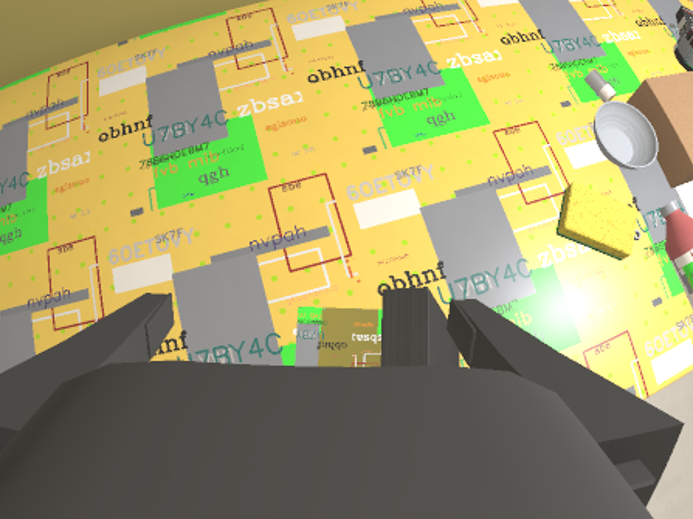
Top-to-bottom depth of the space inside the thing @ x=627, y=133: 3 cm
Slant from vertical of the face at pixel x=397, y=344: 71°
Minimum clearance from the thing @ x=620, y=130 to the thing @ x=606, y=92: 2 cm
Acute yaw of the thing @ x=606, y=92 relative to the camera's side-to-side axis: 59°
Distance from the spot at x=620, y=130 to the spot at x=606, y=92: 6 cm
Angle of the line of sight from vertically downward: 17°
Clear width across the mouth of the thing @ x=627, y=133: 10 cm
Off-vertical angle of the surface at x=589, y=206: 90°
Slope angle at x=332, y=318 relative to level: 0°
